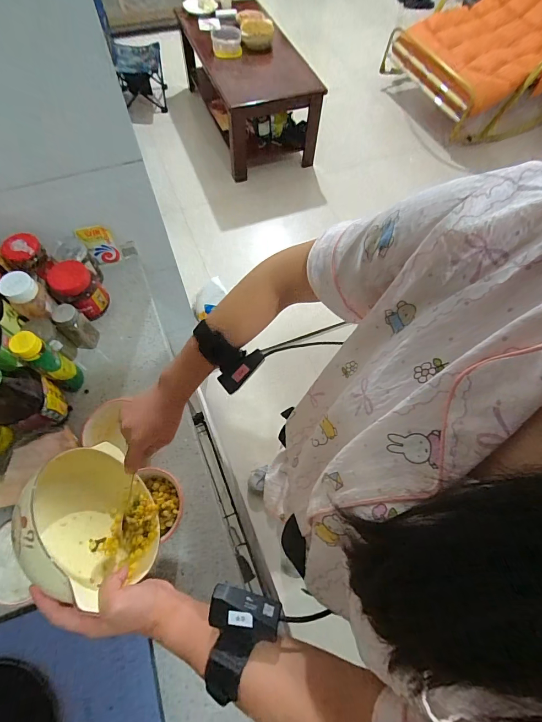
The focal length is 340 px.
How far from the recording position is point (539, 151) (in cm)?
202.5

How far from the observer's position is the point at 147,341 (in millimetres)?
717

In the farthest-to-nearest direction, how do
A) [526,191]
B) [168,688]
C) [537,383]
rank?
[168,688] → [526,191] → [537,383]

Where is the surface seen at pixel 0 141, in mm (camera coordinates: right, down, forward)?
(-445, -362, 567)

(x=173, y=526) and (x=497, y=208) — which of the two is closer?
(x=497, y=208)

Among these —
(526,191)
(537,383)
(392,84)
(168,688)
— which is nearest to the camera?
(537,383)

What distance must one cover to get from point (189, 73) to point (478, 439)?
107.32 inches

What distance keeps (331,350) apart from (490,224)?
1.07 m

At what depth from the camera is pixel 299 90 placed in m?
1.65

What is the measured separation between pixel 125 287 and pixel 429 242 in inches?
26.95

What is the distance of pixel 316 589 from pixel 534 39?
268.7 centimetres

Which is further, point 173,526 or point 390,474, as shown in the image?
point 173,526

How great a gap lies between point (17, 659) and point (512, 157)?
2893 millimetres

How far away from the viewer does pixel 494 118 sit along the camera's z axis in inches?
72.42

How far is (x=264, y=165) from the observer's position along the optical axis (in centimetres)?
194.9

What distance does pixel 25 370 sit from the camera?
0.57 m

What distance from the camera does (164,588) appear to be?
388 millimetres

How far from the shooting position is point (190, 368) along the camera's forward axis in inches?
17.94

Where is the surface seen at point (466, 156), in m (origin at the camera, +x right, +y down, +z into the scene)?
(1.120, -1.174, 1.959)

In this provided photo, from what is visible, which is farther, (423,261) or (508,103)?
(508,103)

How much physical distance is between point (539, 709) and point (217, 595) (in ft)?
0.89

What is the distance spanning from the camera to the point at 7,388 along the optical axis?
52.2 centimetres

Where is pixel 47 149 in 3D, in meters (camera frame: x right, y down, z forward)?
(-0.390, -0.369, 0.599)
